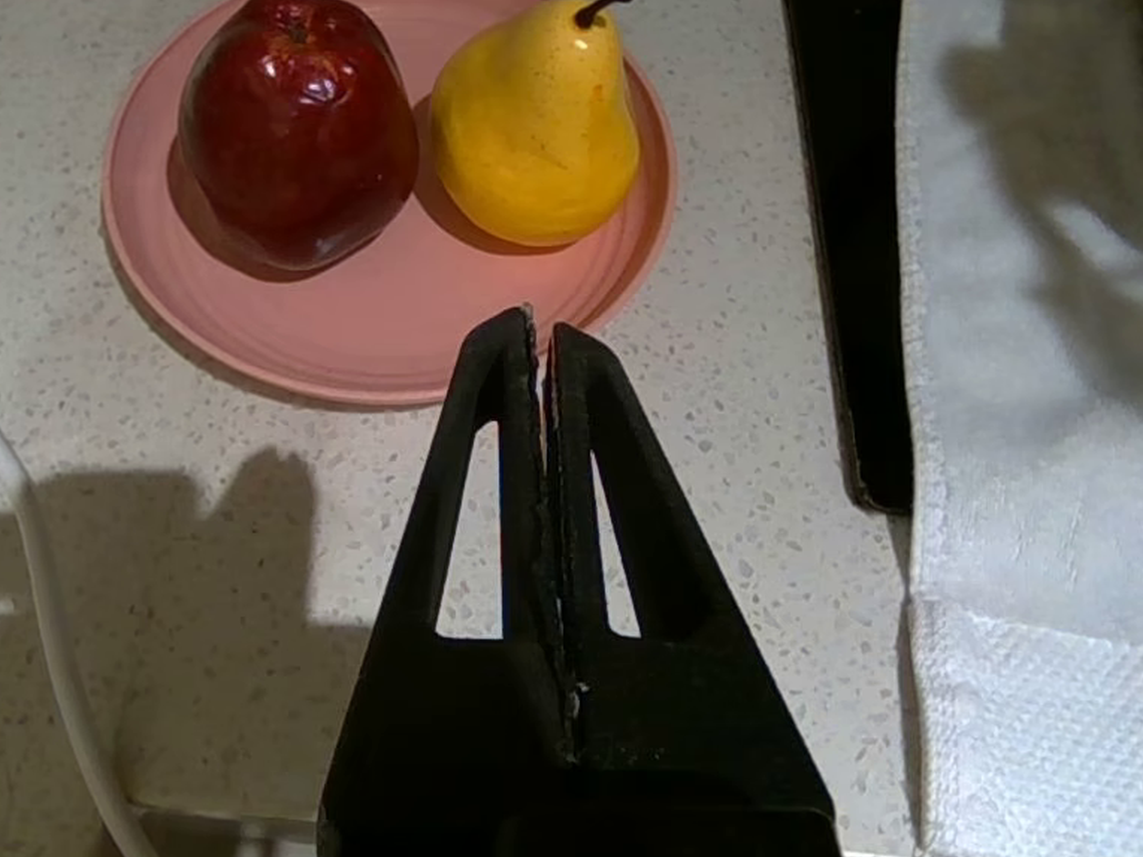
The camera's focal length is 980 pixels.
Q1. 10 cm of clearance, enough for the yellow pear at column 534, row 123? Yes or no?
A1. yes

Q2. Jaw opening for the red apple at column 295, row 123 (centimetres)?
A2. 7.0 cm

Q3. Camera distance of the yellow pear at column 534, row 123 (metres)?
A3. 0.293 m

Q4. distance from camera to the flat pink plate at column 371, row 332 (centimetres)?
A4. 32.6 cm

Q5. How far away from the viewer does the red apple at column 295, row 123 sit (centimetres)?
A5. 27.4 cm

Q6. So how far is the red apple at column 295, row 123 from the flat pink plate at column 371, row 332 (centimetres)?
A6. 7.8 cm

